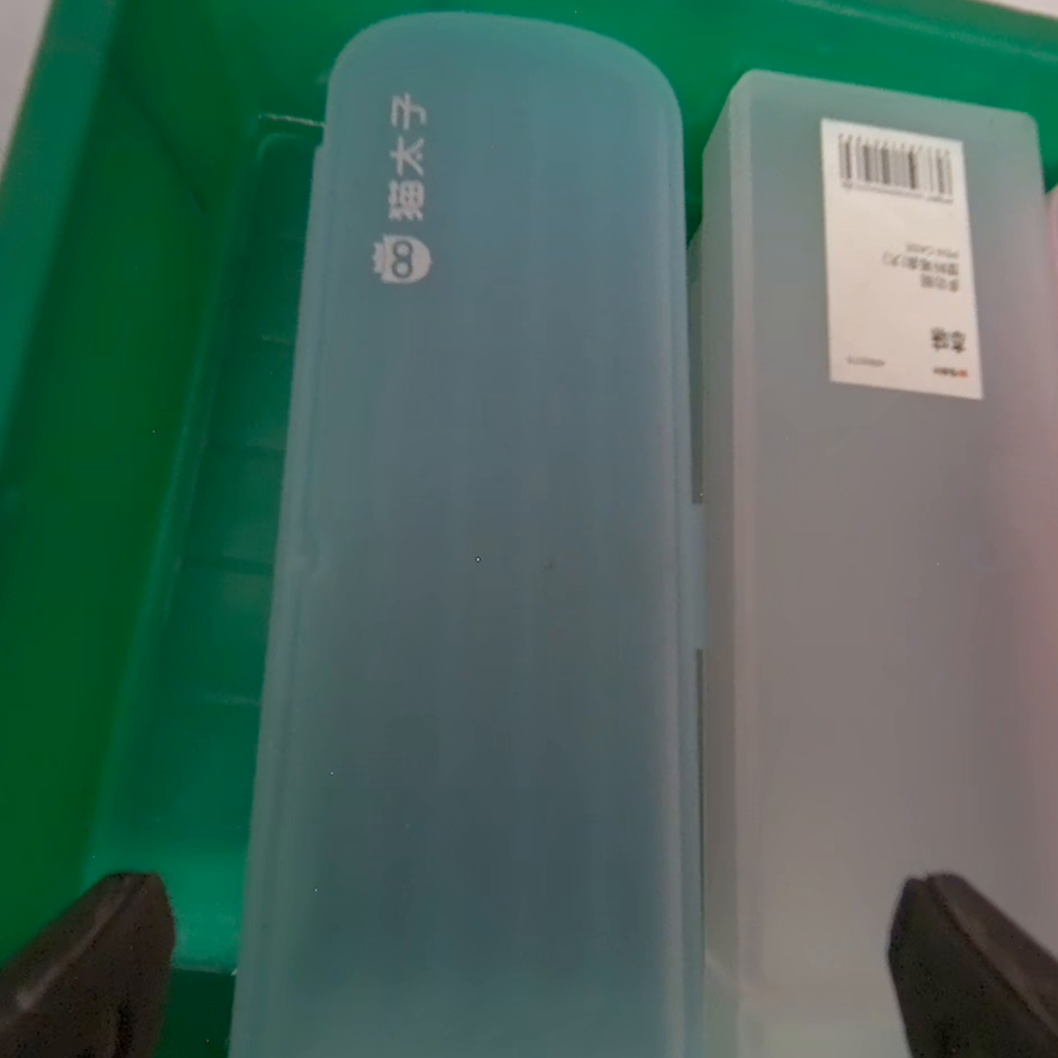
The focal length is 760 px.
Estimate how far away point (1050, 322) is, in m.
0.16
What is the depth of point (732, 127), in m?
0.16
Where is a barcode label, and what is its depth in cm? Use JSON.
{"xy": [893, 166], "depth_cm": 16.0}
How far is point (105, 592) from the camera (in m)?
0.15
